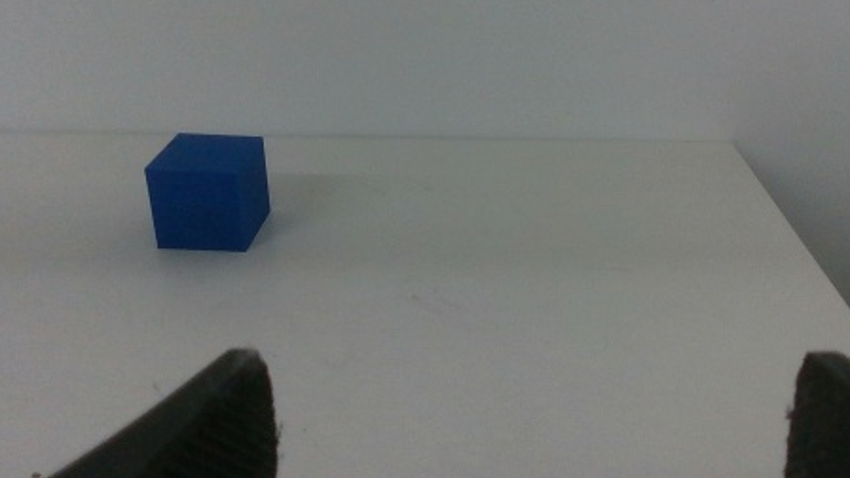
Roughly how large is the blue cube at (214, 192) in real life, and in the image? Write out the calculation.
Physical size ≈ 7.1 cm
Opposite edges: (147, 189), (269, 195)
Size in pixels = √((269 − 147)² + (195 − 189)²) = 122 px
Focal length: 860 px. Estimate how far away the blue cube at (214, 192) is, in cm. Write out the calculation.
Distance from the camera = focal length × physical size / size in pixels = 860 × 7.1 / 122 = 50.0 cm
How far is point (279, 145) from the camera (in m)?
0.647
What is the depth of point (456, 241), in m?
0.516
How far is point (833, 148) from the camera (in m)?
0.676
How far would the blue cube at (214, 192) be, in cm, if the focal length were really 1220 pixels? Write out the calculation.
Distance from the camera = focal length × physical size / size in pixels = 1220 × 7.1 / 122 = 71.0 cm
